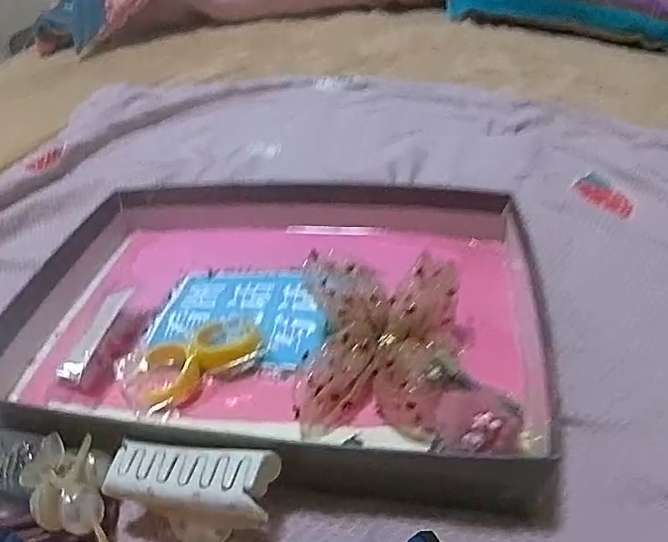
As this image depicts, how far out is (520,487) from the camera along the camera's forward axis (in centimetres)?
21.0

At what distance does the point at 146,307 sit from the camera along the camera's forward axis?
35.1cm

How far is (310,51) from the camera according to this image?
0.929 meters

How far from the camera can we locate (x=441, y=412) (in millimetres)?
238

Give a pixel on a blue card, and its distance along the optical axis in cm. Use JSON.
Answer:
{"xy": [219, 314], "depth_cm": 33.4}

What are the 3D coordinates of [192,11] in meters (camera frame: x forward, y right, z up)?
(1.268, -0.308, 0.660)

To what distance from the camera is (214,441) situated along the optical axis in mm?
219

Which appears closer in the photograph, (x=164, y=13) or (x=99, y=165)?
(x=99, y=165)

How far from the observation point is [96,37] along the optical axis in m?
1.250

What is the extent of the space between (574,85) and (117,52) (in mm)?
1013

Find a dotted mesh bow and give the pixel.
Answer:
(388, 351)

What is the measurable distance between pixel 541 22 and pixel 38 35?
1.330 metres

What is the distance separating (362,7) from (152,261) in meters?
1.092

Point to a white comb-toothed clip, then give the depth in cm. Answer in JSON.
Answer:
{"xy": [191, 481], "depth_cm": 20.5}

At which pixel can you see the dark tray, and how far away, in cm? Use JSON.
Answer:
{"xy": [411, 481], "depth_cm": 21.7}

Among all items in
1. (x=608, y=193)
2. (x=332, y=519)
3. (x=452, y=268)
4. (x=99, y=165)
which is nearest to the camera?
(x=332, y=519)

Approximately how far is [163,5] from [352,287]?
1.209 meters

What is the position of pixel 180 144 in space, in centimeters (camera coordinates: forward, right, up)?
(56.6, -15.4, 13.7)

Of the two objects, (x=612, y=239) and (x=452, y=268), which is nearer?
(x=452, y=268)

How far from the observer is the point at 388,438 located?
256mm

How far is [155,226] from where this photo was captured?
434 mm
